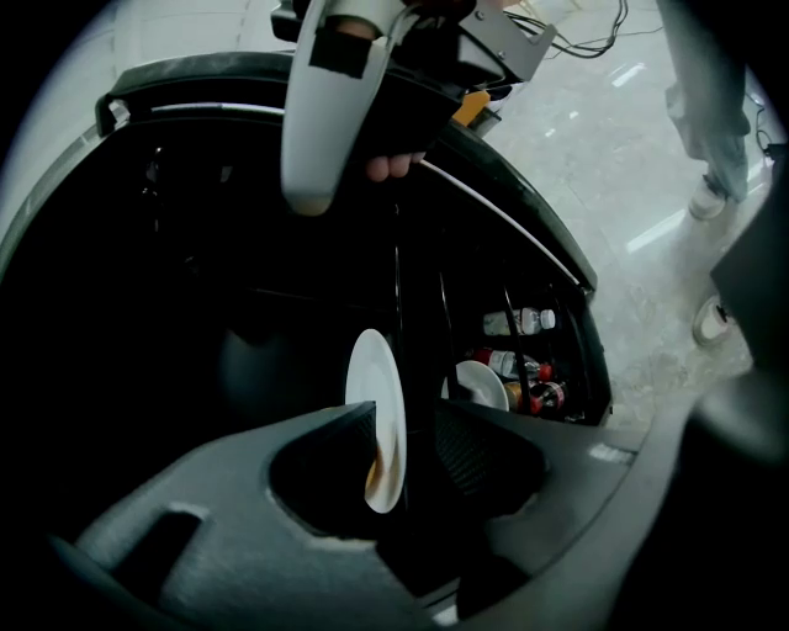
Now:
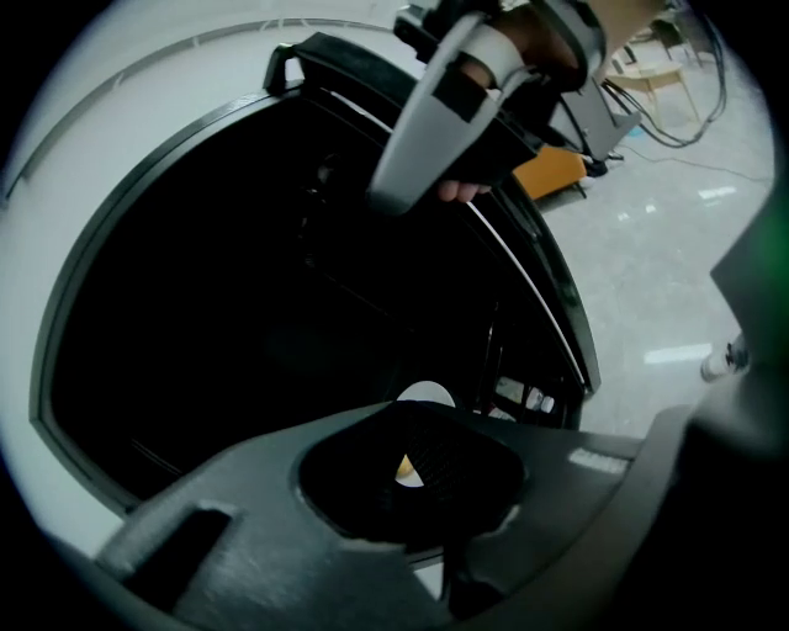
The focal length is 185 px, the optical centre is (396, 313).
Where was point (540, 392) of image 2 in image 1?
[534, 310]
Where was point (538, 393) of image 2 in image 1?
[531, 313]
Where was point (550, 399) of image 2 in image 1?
[548, 312]
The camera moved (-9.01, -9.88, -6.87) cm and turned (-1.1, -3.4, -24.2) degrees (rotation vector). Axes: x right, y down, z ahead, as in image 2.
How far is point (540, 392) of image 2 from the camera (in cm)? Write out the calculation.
Match in image 1: (534, 310)
Lens distortion: too large to triangulate
Estimated depth ≈ 42.1 cm
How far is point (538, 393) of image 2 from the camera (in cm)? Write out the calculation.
Match in image 1: (531, 313)
Lens distortion: too large to triangulate
Estimated depth ≈ 42.1 cm
